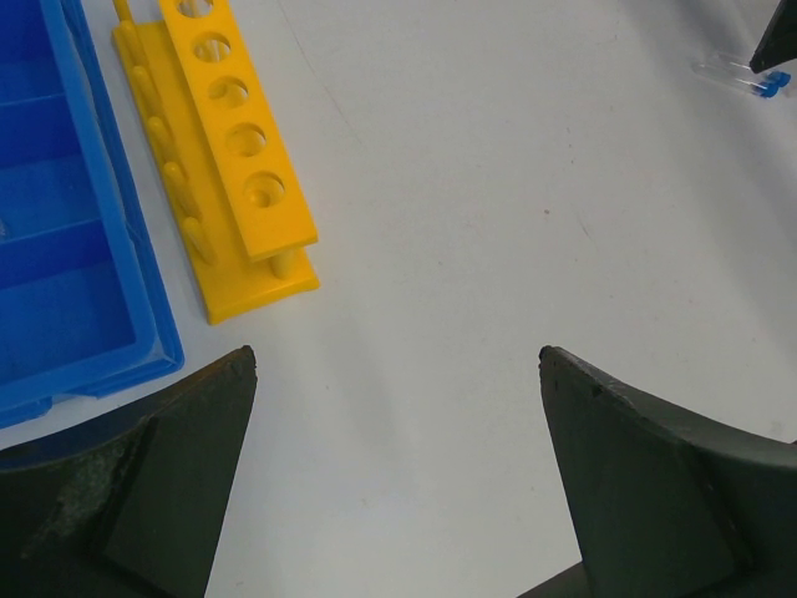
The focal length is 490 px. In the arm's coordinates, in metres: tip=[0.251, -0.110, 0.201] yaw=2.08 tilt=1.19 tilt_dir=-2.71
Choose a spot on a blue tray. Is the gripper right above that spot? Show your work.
Blue tray: pixel (87, 323)
Spot straight below the gripper: (349, 411)
Offset right in the image ~ -0.168 m
Offset up in the image ~ 0.052 m
Image right, in the arm's axes = (cos(yaw), sin(yaw)) = (cos(2.08), sin(2.08)) = (-0.487, 0.873)
Image up, in the arm's axes = (-sin(yaw), cos(yaw)) = (-0.873, -0.487)
Move = offset right * image right + offset up * image up = -0.168 * (-0.487, 0.873) + 0.052 * (-0.873, -0.487) = (0.036, -0.172) m
Target = tip + move = (0.251, -0.110) + (0.036, -0.172) = (0.287, -0.282) m
Length of the move = sqrt(0.036**2 + (-0.172)**2) = 0.176 m
Lined up (within 0.02 m)? 0.176 >= 0.02, so no
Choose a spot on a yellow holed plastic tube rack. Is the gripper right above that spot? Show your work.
Yellow holed plastic tube rack: pixel (242, 214)
Spot straight below the gripper: (349, 411)
Offset right in the image ~ -0.065 m
Offset up in the image ~ 0.093 m
Image right, in the arm's axes = (cos(yaw), sin(yaw)) = (cos(2.08), sin(2.08)) = (-0.487, 0.873)
Image up, in the arm's axes = (-sin(yaw), cos(yaw)) = (-0.873, -0.487)
Move = offset right * image right + offset up * image up = -0.065 * (-0.487, 0.873) + 0.093 * (-0.873, -0.487) = (-0.050, -0.102) m
Target = tip + move = (0.251, -0.110) + (-0.050, -0.102) = (0.201, -0.212) m
Length of the move = sqrt((-0.050)**2 + (-0.102)**2) = 0.114 m
Lined up (within 0.02 m)? 0.114 >= 0.02, so no
